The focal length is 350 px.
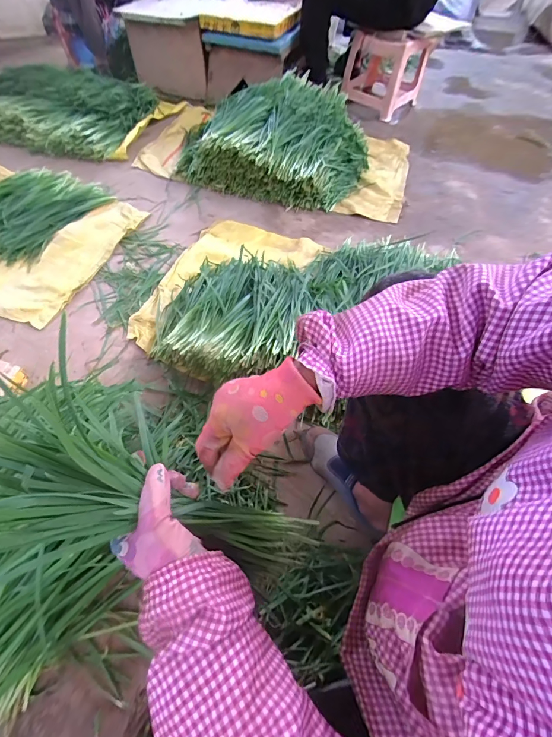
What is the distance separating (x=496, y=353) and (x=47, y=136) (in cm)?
158.4

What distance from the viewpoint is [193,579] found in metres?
0.238

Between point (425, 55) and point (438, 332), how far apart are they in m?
1.852

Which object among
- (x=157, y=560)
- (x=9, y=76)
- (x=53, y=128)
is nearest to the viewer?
(x=157, y=560)

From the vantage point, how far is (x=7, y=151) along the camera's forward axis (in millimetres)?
1269

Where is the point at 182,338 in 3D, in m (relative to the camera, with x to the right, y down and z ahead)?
(-0.215, -0.063, 0.763)

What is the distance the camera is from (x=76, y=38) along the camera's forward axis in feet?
5.096

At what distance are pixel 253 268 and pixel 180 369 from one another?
0.311m

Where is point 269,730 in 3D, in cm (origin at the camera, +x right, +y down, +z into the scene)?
(-0.5, 23.0, 20.4)

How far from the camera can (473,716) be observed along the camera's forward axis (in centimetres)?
19.8

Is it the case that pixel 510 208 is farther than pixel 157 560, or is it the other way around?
pixel 510 208

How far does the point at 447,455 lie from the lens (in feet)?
1.350

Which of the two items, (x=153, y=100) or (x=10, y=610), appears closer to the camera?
(x=10, y=610)

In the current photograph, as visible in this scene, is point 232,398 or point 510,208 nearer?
point 232,398

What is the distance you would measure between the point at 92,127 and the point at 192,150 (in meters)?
0.414

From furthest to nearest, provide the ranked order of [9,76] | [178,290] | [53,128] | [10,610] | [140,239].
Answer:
1. [9,76]
2. [53,128]
3. [140,239]
4. [178,290]
5. [10,610]

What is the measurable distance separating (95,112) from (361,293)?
47.95 inches

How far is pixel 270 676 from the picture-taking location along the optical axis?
230mm

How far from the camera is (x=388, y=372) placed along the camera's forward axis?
0.336 metres

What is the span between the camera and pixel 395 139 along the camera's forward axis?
157.9 cm

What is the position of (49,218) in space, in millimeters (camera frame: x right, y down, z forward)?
(-701, -453, 1028)

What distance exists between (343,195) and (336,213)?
8.5cm

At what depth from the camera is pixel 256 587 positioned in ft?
1.718
